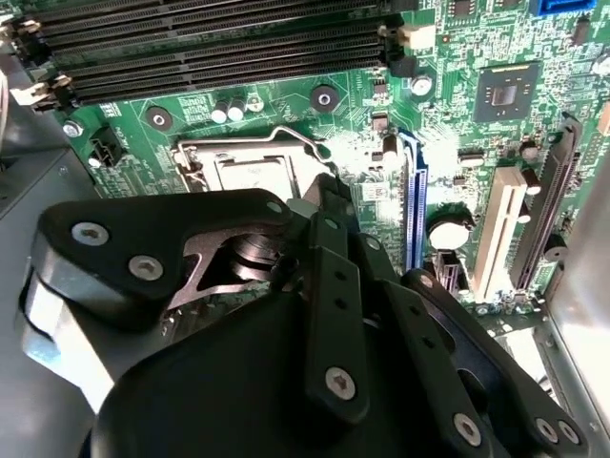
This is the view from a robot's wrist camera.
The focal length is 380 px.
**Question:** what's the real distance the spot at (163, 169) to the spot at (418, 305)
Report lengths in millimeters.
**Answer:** 140

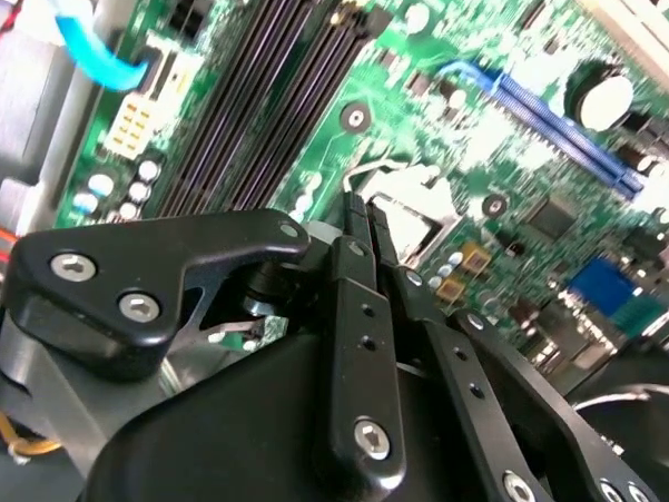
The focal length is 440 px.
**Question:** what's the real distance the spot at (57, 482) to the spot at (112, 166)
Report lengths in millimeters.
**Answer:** 172

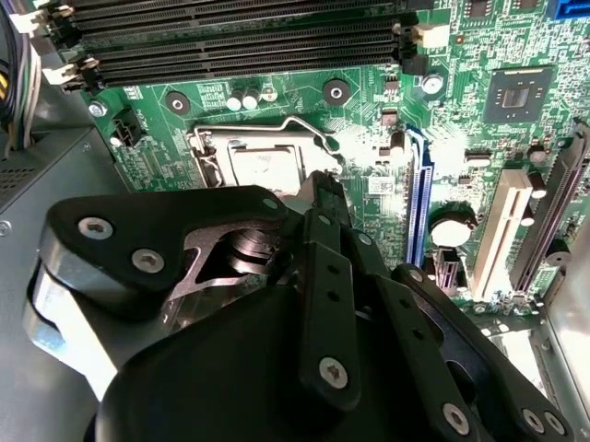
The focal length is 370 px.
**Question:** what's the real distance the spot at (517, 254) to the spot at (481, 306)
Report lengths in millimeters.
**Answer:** 52

